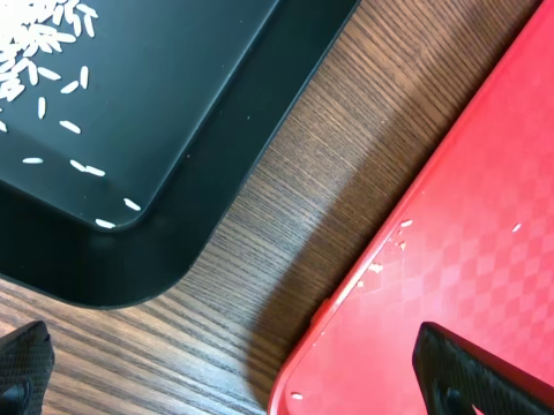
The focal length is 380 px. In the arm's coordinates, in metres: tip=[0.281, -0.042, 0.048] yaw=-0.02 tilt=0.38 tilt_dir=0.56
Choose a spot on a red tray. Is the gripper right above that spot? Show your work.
Red tray: at (480, 263)
Spot straight below the gripper: (186, 254)
Gap right in the picture ≈ 0.162 m
Gap up in the picture ≈ -0.022 m
Picture right, in the arm's axes = (cos(yaw), sin(yaw)) = (cos(-0.02), sin(-0.02)) = (1.000, -0.020)
Picture up, in the arm's axes = (-sin(yaw), cos(yaw)) = (0.020, 1.000)
Move = gap right * picture right + gap up * picture up = 0.162 * (1.000, -0.020) + (-0.022) * (0.020, 1.000) = (0.162, -0.025) m
Target = tip + move = (0.281, -0.042) + (0.162, -0.025) = (0.443, -0.067) m
Length of the move = sqrt(0.162^2 + (-0.025)^2) = 0.164 m
Lined up (within 0.02 m)? 0.164 >= 0.02, so no
